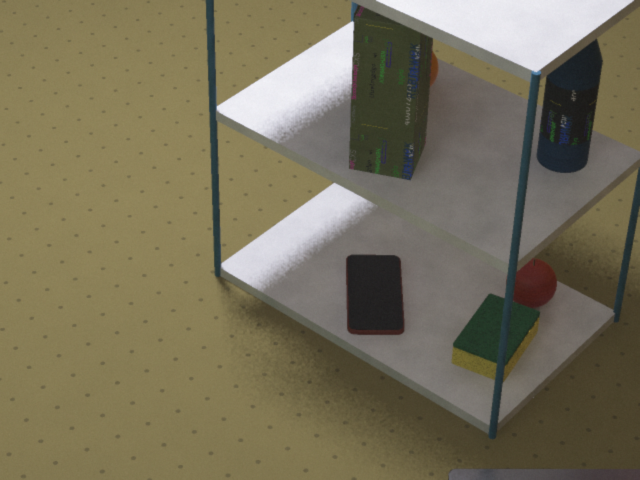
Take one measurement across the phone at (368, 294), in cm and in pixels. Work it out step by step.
Physical size: about 7.2 cm
Endpoints: (346, 294), (402, 294)
Size in pixels = 402 - 346 = 56 px
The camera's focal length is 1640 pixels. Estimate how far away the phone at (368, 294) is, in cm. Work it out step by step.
Depth = focal length * physical size / size in pixels = 1640 * 7.2 / 56 = 210.9 cm
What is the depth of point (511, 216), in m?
1.830
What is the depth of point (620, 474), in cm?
187.4
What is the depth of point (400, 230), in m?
2.203
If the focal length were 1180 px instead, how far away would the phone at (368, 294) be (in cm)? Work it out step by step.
Depth = focal length * physical size / size in pixels = 1180 * 7.2 / 56 = 151.7 cm
